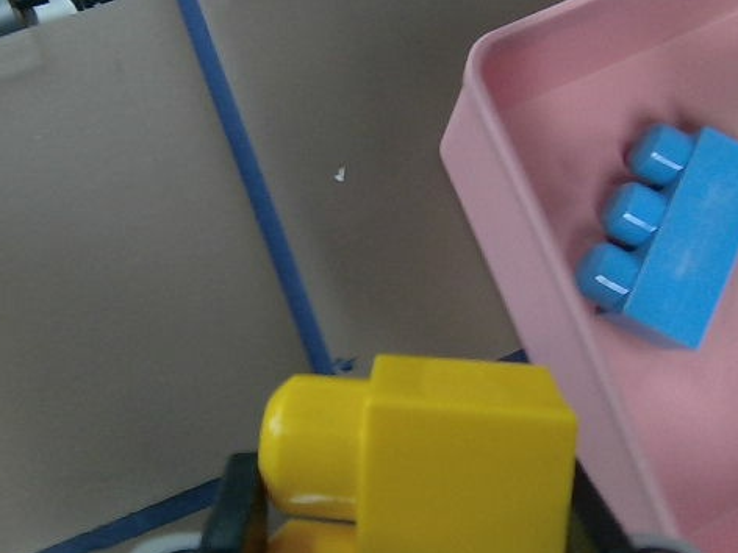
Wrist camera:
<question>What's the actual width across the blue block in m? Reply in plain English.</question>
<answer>Probably around 0.060 m.</answer>
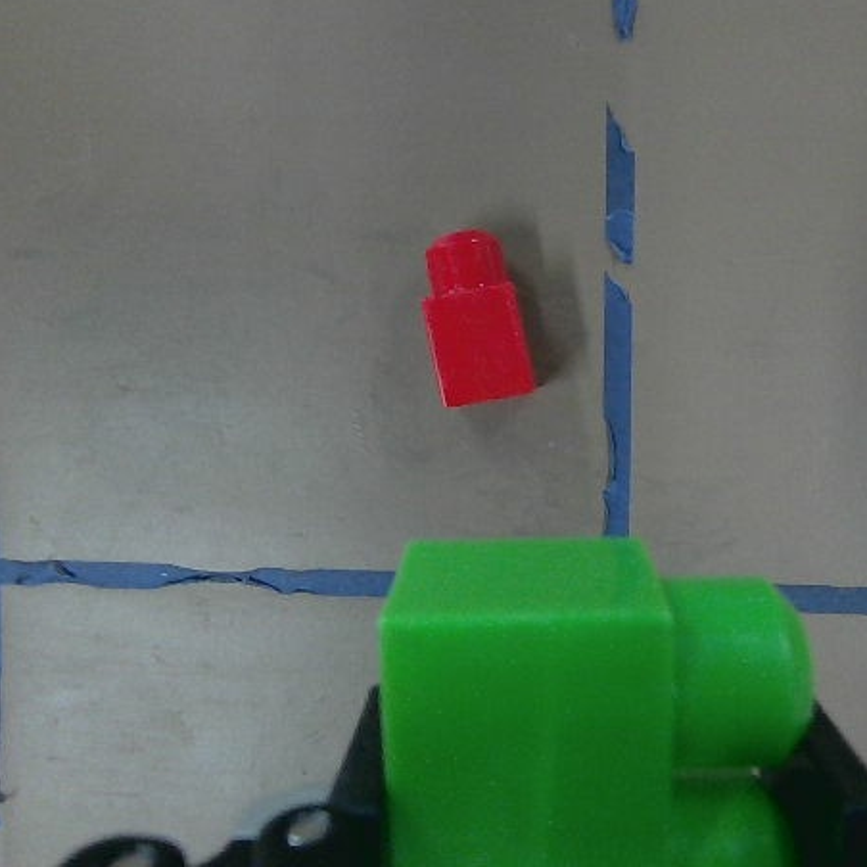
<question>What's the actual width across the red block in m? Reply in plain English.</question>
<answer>Probably around 0.030 m.</answer>
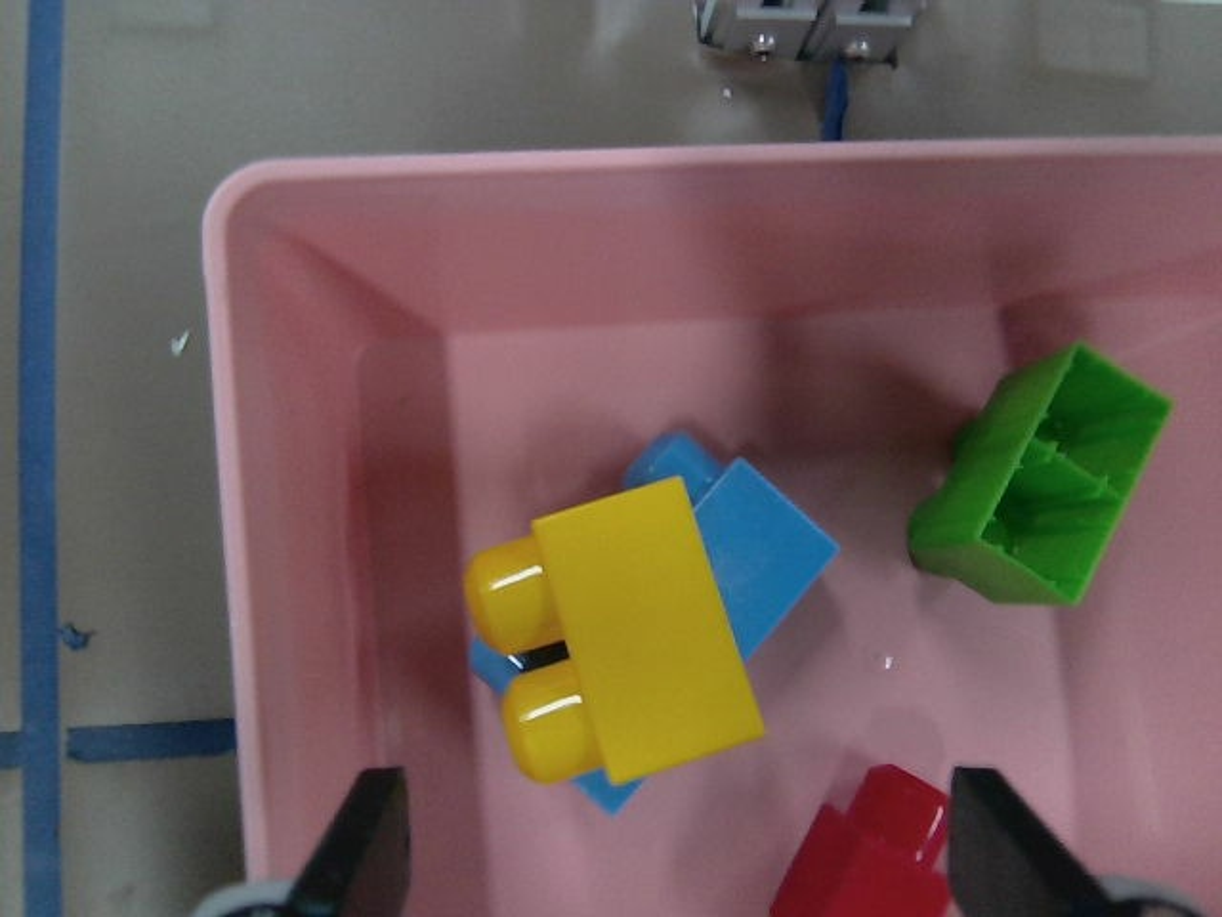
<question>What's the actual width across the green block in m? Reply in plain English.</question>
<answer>Probably around 0.056 m.</answer>
